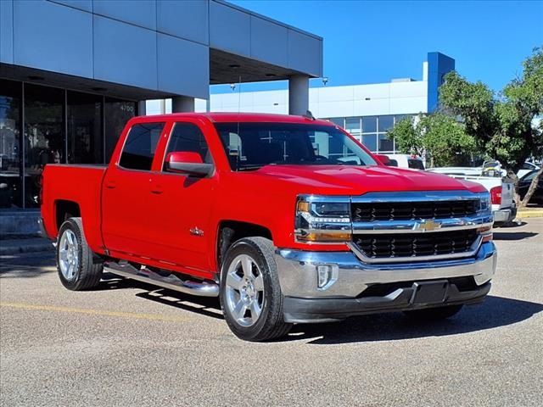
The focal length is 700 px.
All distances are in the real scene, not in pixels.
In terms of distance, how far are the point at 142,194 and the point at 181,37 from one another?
13293 millimetres

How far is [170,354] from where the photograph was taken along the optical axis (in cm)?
572

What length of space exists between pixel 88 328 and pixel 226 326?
132 cm

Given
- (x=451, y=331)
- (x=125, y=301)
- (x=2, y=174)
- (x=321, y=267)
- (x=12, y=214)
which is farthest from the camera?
(x=2, y=174)

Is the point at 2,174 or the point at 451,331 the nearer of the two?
the point at 451,331

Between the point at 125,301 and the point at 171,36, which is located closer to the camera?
the point at 125,301

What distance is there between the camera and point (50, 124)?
65.5ft

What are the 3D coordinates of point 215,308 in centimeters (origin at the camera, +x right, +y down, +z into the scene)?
(-61, 113, 752)

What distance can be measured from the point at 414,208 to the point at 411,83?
41.4 metres

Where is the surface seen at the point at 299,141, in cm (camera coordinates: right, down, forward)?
(29, -64, 715)

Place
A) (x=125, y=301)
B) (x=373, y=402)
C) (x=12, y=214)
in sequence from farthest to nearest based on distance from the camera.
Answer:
(x=12, y=214) > (x=125, y=301) > (x=373, y=402)

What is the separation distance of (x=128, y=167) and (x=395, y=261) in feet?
11.5

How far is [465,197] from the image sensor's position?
5.96 metres

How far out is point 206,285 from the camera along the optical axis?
21.4 feet

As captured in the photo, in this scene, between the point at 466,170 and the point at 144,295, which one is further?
the point at 466,170

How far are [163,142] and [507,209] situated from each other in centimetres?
956

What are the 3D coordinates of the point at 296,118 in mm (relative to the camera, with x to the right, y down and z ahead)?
(270, -921, 7523)

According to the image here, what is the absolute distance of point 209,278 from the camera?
6.58 metres

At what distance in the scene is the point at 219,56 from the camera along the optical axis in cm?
2206

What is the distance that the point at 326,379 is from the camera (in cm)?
497

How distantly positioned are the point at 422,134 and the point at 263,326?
1336 inches

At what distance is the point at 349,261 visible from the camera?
543cm

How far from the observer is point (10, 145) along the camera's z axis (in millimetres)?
18703
